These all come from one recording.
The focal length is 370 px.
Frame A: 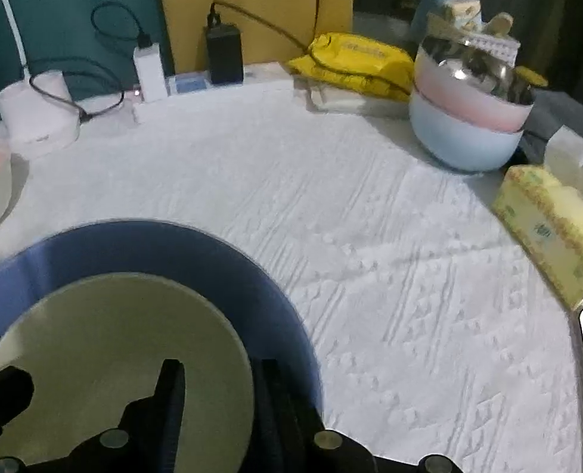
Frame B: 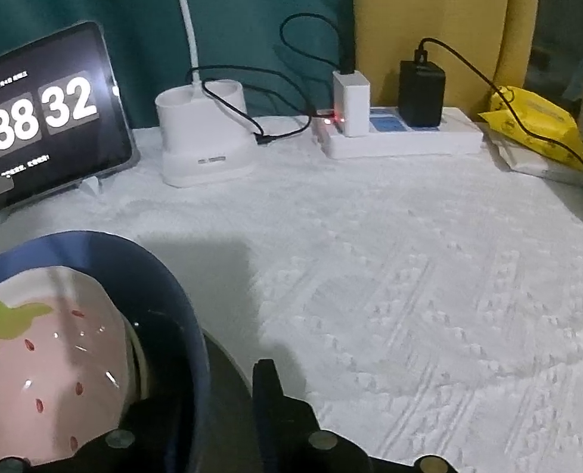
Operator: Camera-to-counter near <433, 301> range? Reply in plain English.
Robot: The depth of the counter near <433, 301> is 0.244 m.
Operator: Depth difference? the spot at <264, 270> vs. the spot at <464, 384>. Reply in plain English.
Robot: The spot at <264, 270> sits deeper in the scene than the spot at <464, 384>, by 0.070 m.
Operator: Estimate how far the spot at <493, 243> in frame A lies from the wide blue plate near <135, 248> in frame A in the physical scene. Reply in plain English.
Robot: The Euclidean distance from the wide blue plate near <135, 248> in frame A to the spot at <493, 243> in frame A measures 0.264 m.
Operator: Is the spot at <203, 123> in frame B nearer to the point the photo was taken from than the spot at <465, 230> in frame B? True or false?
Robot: false
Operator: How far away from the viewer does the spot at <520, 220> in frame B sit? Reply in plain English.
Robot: From the lens, the spot at <520, 220> in frame B is about 0.303 m away.
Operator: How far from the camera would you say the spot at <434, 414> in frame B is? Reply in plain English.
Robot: The depth at the spot at <434, 414> in frame B is 0.186 m.
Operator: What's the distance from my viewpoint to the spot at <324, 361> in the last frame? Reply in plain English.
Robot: The distance from the camera to the spot at <324, 361> in the last frame is 0.214 m.
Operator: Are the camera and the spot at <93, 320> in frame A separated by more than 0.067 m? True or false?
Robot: true
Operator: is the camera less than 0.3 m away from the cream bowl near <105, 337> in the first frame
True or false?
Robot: true
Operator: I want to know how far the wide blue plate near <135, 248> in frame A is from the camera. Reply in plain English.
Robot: The wide blue plate near <135, 248> in frame A appears at a camera distance of 0.157 m.
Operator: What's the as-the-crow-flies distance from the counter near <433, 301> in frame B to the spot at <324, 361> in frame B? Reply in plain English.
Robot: Straight-line distance, the counter near <433, 301> in frame B to the spot at <324, 361> in frame B: 0.091 m.
